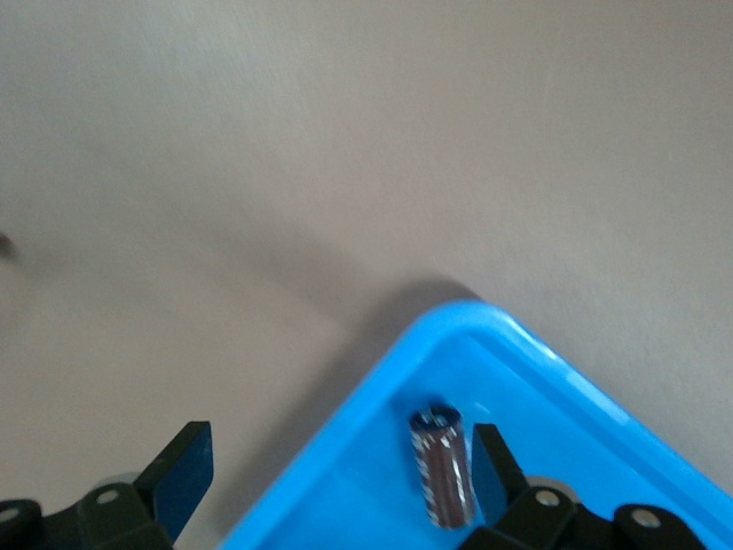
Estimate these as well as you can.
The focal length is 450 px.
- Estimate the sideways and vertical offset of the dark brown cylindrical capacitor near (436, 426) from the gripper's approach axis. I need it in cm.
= 4.6 right / 2.4 down
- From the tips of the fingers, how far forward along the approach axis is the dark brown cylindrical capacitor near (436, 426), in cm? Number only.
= 7.3
